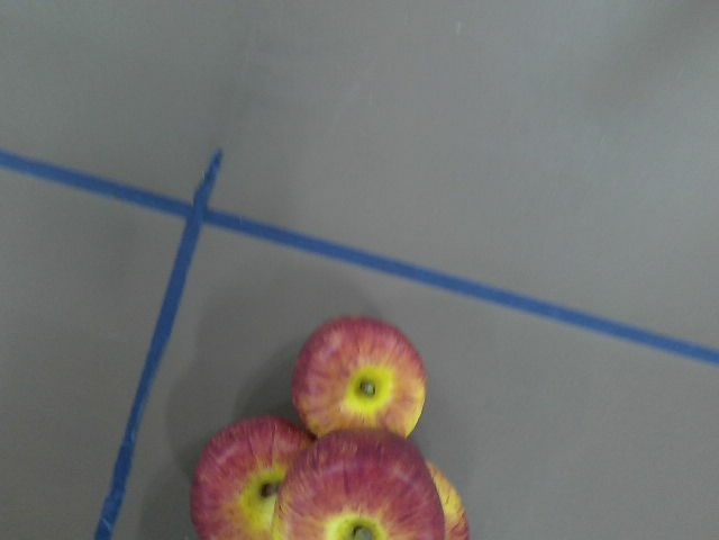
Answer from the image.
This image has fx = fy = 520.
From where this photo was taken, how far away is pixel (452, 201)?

32.6 cm.

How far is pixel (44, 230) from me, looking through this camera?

30.0 cm.

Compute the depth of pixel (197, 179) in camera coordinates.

31.0 cm.

